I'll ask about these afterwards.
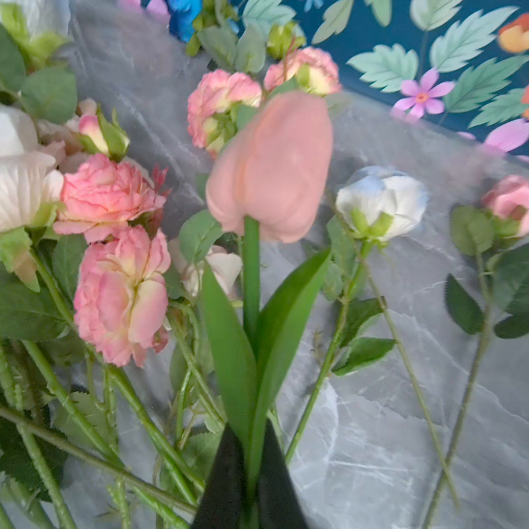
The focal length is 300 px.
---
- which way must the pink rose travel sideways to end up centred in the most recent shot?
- right
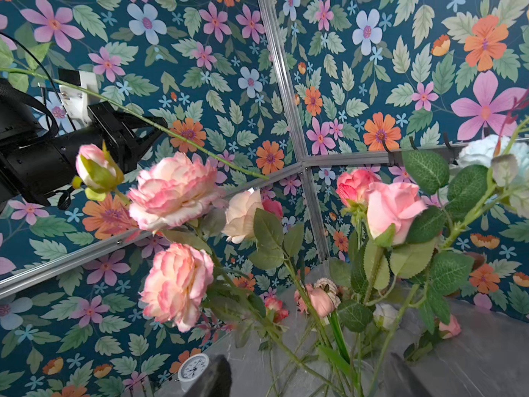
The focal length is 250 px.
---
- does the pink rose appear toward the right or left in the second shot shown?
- left
